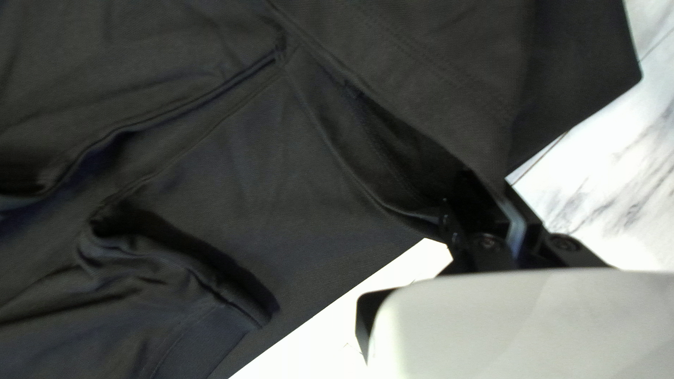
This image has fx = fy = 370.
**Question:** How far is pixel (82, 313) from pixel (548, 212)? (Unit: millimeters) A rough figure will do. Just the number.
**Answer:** 277

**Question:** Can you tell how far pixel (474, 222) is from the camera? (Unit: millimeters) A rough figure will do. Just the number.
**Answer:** 132

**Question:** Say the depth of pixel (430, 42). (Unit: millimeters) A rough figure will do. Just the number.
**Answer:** 148

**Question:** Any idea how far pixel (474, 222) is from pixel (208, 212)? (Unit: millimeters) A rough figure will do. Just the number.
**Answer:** 133

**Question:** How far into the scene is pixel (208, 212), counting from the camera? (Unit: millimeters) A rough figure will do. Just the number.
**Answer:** 198

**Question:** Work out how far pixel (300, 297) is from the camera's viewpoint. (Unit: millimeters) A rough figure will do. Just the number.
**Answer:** 225

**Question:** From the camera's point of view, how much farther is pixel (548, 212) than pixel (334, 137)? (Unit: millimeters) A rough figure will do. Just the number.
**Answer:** 45

